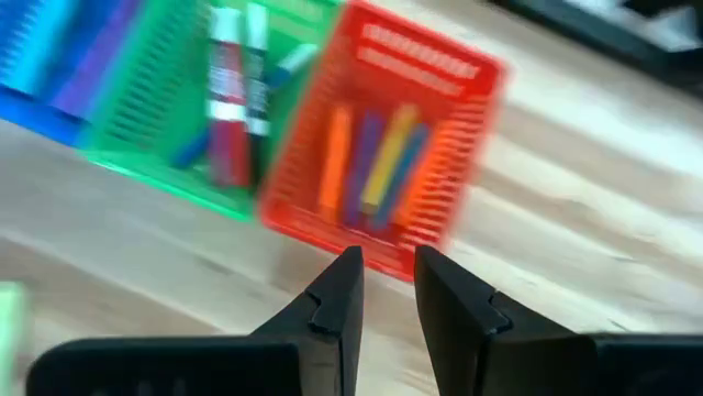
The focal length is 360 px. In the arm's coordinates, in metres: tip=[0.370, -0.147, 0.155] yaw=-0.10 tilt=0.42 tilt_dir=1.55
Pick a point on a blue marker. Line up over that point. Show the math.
Blue marker: at (419, 138)
Where the gripper would land: (380, 238)
Gap right in the picture ≈ 0.030 m
Gap up in the picture ≈ 0.076 m
Picture right, in the arm's axes = (cos(yaw), sin(yaw)) = (cos(-0.10), sin(-0.10)) = (0.995, -0.100)
Picture up, in the arm's axes = (-sin(yaw), cos(yaw)) = (0.100, 0.995)
Move = gap right × picture right + gap up × picture up = 0.030 × (0.995, -0.100) + 0.076 × (0.100, 0.995) = (0.037, 0.073) m
Goal = tip + move = (0.370, -0.147) + (0.037, 0.073) = (0.407, -0.074) m
Distance to move = √(0.037² + 0.073²) = 0.082 m
Lined up to begin with (within 0.02 m)? 0.082 ≥ 0.02, so no
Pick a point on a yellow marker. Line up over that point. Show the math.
Yellow marker: at (403, 120)
Where the gripper would land: (380, 238)
Gap right in the picture ≈ 0.017 m
Gap up in the picture ≈ 0.089 m
Picture right, in the arm's axes = (cos(yaw), sin(yaw)) = (cos(-0.10), sin(-0.10)) = (0.995, -0.100)
Picture up, in the arm's axes = (-sin(yaw), cos(yaw)) = (0.100, 0.995)
Move = gap right × picture right + gap up × picture up = 0.017 × (0.995, -0.100) + 0.089 × (0.100, 0.995) = (0.026, 0.087) m
Goal = tip + move = (0.370, -0.147) + (0.026, 0.087) = (0.396, -0.060) m
Distance to move = √(0.026² + 0.087²) = 0.091 m
Lined up to begin with (within 0.02 m)? 0.091 ≥ 0.02, so no
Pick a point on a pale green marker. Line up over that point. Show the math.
Pale green marker: at (11, 289)
Where the gripper would land: (380, 238)
Gap right in the picture ≈ -0.262 m
Gap up in the picture ≈ -0.038 m
Picture right, in the arm's axes = (cos(yaw), sin(yaw)) = (cos(-0.10), sin(-0.10)) = (0.995, -0.100)
Picture up, in the arm's axes = (-sin(yaw), cos(yaw)) = (0.100, 0.995)
Move = gap right × picture right + gap up × picture up = -0.262 × (0.995, -0.100) + (-0.038) × (0.100, 0.995) = (-0.264, -0.012) m
Goal = tip + move = (0.370, -0.147) + (-0.264, -0.012) = (0.106, -0.159) m
Distance to move = √((-0.264)² + (-0.012)²) = 0.264 m
Lined up to begin with (within 0.02 m)? 0.264 ≥ 0.02, so no
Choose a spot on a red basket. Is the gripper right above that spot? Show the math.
Red basket: at (391, 65)
Where the gripper would land: (380, 238)
Gap right in the picture ≈ 0.007 m
Gap up in the picture ≈ 0.127 m
Picture right, in the arm's axes = (cos(yaw), sin(yaw)) = (cos(-0.10), sin(-0.10)) = (0.995, -0.100)
Picture up, in the arm's axes = (-sin(yaw), cos(yaw)) = (0.100, 0.995)
Move = gap right × picture right + gap up × picture up = 0.007 × (0.995, -0.100) + 0.127 × (0.100, 0.995) = (0.020, 0.126) m
Goal = tip + move = (0.370, -0.147) + (0.020, 0.126) = (0.390, -0.021) m
Distance to move = √(0.020² + 0.126²) = 0.128 m
Lined up (within 0.02 m)? 0.128 ≥ 0.02, so no
